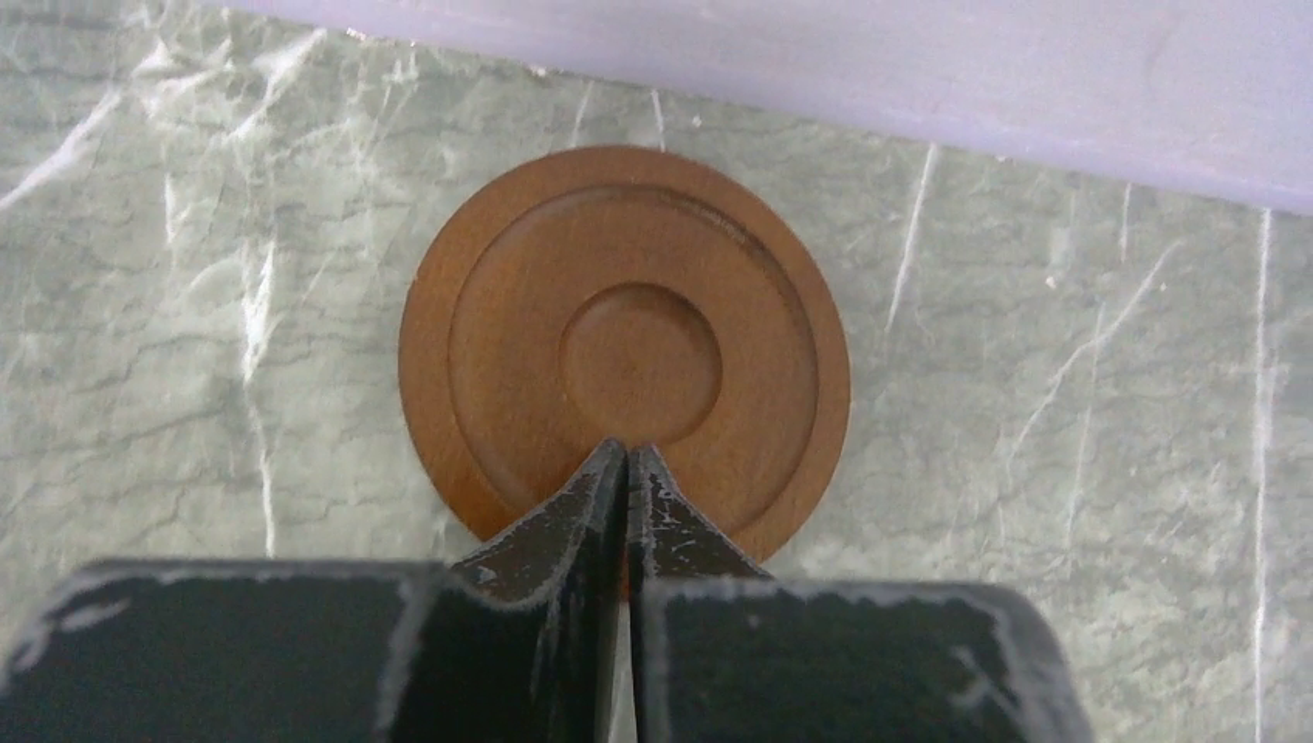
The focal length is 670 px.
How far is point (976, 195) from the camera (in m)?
0.208
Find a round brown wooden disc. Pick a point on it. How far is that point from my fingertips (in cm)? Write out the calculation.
Where the fingertips would meet: at (627, 454), depth ≈ 14.9 cm
Round brown wooden disc: at (621, 313), depth ≈ 15.8 cm
Ahead = object depth − fingertip depth = 15.8 − 14.9 = 0.9 cm
Right of the fingertips ≈ -0.2 cm
Down from the fingertips ≈ -3.2 cm
Total distance = √(ahead² + right² + down²) = √(0.9² + (-0.2)² + (-3.2)²) = 3.3 cm
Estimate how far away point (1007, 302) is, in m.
0.202
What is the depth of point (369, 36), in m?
0.164
